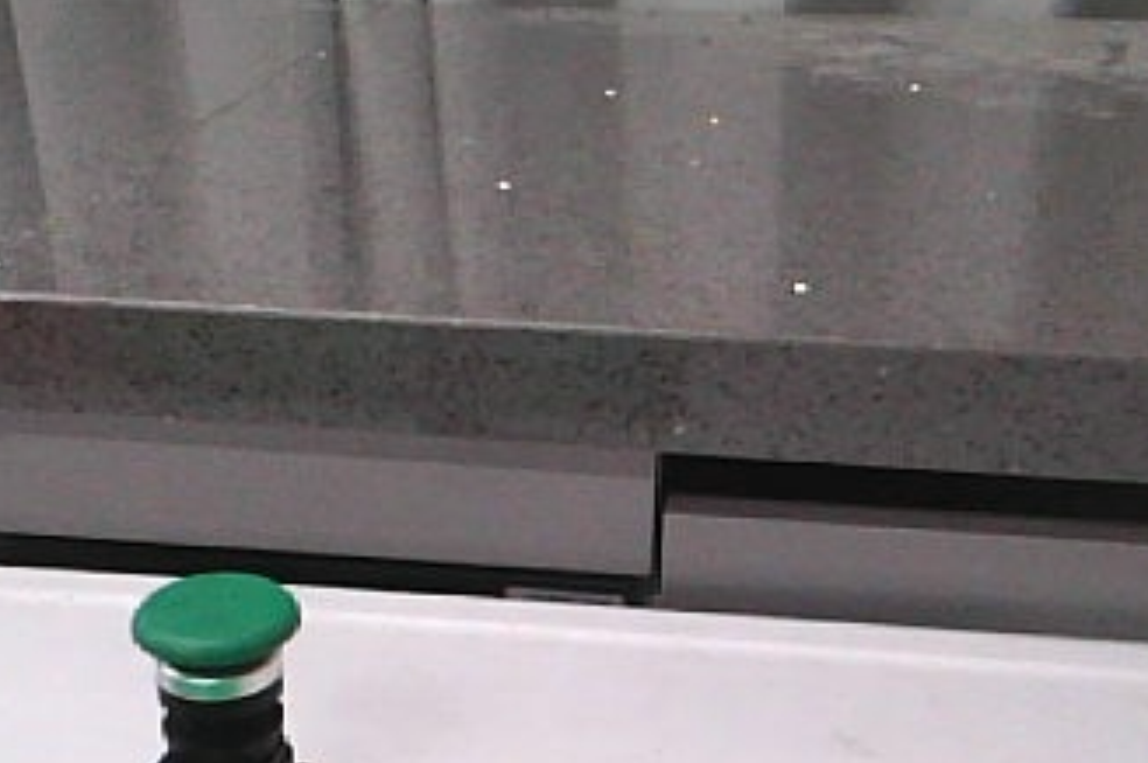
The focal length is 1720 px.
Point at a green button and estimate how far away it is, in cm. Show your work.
Position in the image: (222, 621)
Opposite edges: (134, 624), (299, 624)
Size in the image = 299 - 134 = 165 px
Actual size: about 3.7 cm
Depth = focal length * actual size / size in the image = 1720 * 3.7 / 165 = 38.6 cm
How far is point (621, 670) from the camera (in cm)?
52.3
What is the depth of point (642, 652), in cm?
53.2
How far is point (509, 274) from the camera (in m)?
0.561
